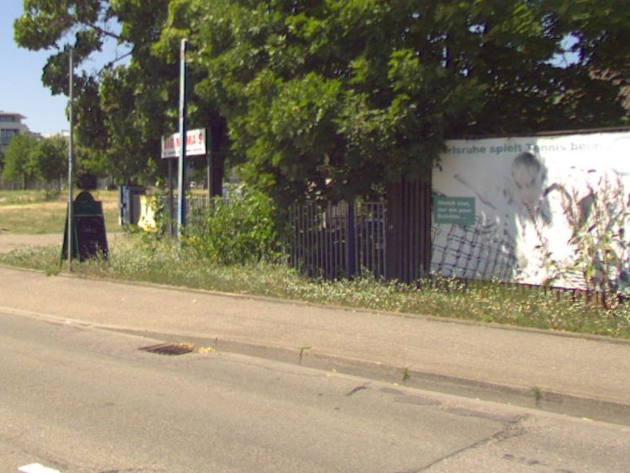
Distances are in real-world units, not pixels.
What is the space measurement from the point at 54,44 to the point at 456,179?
12.9 meters

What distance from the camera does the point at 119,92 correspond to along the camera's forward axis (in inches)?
831

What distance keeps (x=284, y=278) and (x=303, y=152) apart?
3.25 metres

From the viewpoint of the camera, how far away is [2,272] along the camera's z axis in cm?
1430

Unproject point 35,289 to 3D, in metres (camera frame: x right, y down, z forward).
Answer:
(-4.38, 0.83, 12.43)

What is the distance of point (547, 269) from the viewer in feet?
33.2

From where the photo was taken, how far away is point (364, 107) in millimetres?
10589

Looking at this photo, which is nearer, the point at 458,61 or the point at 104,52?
the point at 458,61

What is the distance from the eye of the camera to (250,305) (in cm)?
1059

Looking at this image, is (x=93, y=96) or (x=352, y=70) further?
(x=93, y=96)

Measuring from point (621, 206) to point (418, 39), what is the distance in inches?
115

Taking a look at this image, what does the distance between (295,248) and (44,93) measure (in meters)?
9.60

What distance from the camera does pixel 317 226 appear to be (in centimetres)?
1393

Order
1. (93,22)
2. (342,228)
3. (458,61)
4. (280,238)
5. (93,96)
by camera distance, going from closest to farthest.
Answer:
(458,61) → (342,228) → (280,238) → (93,22) → (93,96)

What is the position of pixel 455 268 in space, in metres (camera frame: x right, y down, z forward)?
(1.66, 0.37, 10.79)

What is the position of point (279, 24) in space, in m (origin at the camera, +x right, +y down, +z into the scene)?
(-0.50, -2.89, 11.52)

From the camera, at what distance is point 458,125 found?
10443 mm

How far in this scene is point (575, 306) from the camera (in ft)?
28.7

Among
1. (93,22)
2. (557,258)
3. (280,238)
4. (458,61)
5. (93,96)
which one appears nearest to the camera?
(557,258)

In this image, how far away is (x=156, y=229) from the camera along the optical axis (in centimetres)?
1883

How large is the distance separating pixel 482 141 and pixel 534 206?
4.05 ft

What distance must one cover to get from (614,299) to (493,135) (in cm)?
238

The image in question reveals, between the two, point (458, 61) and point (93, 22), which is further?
point (93, 22)
